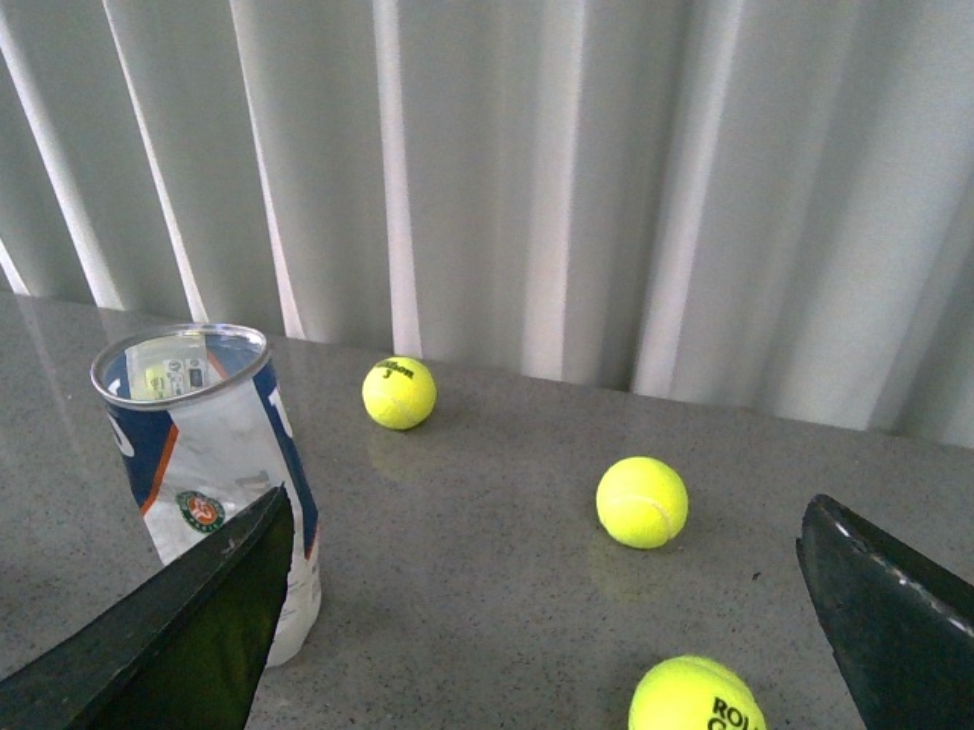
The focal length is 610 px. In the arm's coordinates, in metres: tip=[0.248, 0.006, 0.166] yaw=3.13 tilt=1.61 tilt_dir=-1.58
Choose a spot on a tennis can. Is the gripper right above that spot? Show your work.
Tennis can: at (198, 418)
Spot straight below the gripper: below the picture
Error right in the picture ~ -0.136 m
Error up in the picture ~ 0.142 m
Picture right, in the arm's axes = (cos(yaw), sin(yaw)) = (cos(3.13), sin(3.13)) = (-1.000, 0.012)
Picture up, in the arm's axes = (-sin(yaw), cos(yaw)) = (-0.012, -1.000)
Move = error right * picture right + error up * picture up = -0.136 * (-1.000, 0.012) + 0.142 * (-0.012, -1.000) = (0.134, -0.144) m
Target = tip + move = (0.248, 0.006) + (0.134, -0.144) = (0.382, -0.138) m
Distance to move = sqrt(0.134**2 + (-0.144)**2) = 0.197 m
Lined up (within 0.02 m)? 0.197 >= 0.02, so no
